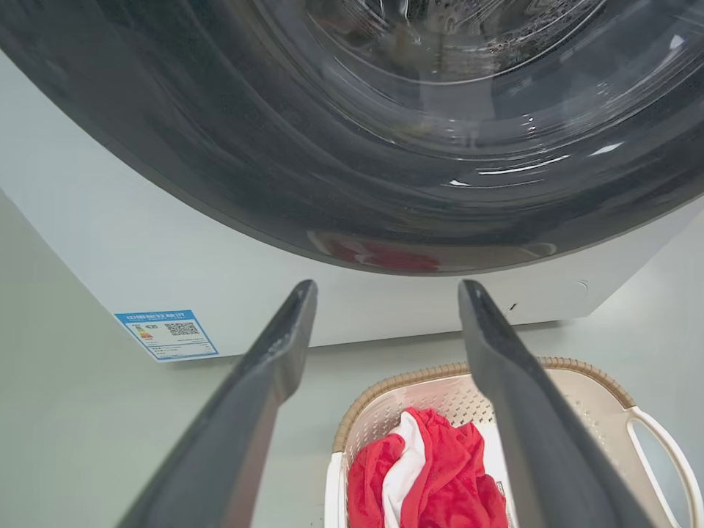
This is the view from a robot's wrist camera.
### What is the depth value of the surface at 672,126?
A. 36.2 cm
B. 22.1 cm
B. 22.1 cm

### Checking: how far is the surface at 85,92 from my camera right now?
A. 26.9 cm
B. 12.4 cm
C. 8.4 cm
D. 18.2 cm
D. 18.2 cm

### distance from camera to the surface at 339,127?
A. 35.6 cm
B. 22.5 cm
B. 22.5 cm

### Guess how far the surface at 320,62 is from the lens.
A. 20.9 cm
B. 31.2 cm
A. 20.9 cm

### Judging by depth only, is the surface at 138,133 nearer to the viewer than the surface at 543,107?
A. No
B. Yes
B. Yes

